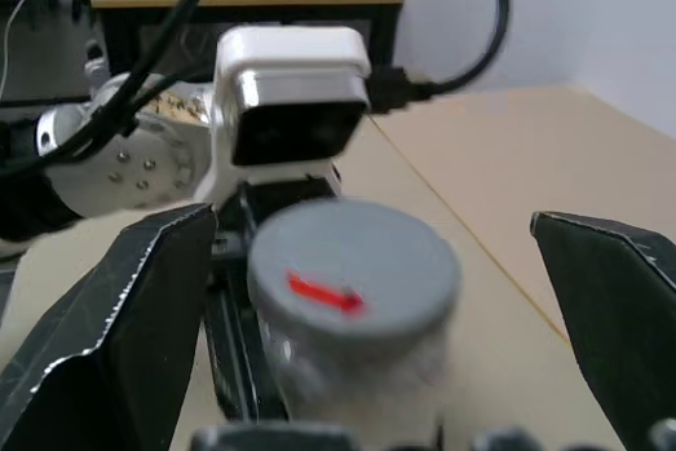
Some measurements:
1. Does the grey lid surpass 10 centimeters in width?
no
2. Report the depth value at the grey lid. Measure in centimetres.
It's roughly 11.4 centimeters from the lens.
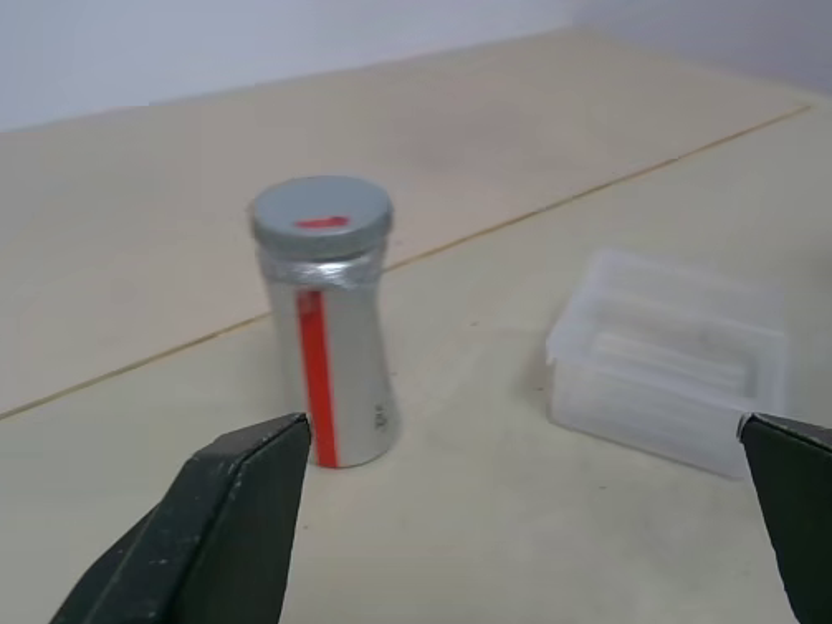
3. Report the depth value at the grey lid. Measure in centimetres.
It's roughly 22.5 centimeters from the lens.
